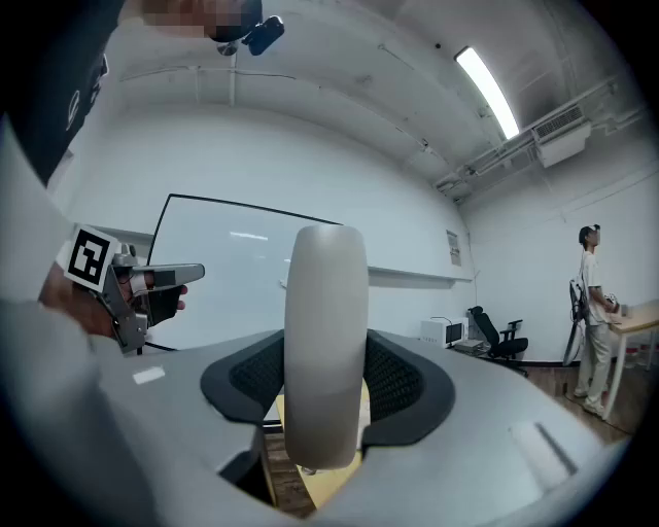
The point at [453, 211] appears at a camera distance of 2.22 metres.
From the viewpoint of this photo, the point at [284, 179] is 1.13 metres away.
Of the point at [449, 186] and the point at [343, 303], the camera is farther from the point at [449, 186].
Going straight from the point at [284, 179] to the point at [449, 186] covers 2.64 metres.
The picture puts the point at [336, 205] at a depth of 1.30 metres.
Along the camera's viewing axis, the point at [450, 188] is 2.13 metres out.
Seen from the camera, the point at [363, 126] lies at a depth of 1.54 metres.
